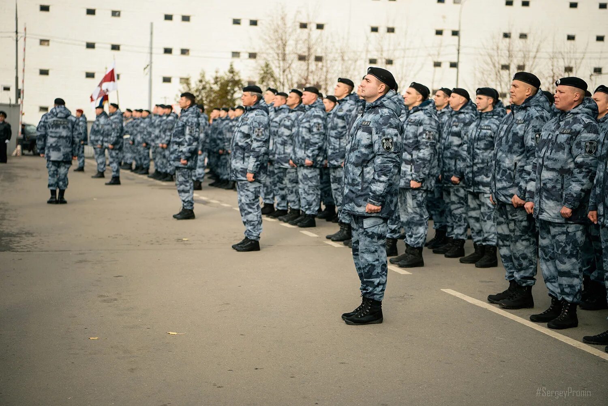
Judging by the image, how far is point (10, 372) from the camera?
176 inches

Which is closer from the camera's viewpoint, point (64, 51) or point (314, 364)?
point (314, 364)

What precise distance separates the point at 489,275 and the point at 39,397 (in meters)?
5.64

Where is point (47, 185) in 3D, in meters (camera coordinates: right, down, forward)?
(-7.15, -0.50, 18.83)

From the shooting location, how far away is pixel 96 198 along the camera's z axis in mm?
15844

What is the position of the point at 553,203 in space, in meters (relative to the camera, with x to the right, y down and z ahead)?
(2.17, 0.01, 5.90)

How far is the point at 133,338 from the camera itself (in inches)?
208

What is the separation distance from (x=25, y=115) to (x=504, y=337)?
159 ft

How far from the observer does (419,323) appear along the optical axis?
5.93m

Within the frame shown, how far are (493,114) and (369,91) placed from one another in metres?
3.70

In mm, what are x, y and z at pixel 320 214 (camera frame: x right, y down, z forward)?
(325, 232, 13383)

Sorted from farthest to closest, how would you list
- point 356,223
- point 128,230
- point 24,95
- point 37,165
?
point 24,95 > point 37,165 > point 128,230 > point 356,223

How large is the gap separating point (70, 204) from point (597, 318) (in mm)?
11165

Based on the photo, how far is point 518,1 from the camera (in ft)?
180

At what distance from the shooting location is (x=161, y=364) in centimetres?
470

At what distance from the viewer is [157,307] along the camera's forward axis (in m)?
6.25

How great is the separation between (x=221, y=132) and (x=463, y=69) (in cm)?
3851

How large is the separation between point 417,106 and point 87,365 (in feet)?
19.3

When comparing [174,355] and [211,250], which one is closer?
[174,355]

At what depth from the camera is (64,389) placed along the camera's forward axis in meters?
4.20

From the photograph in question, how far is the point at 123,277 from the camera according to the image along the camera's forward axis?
7.51 meters

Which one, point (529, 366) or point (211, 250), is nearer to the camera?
point (529, 366)

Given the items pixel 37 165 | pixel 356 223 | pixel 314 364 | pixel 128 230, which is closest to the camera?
pixel 314 364
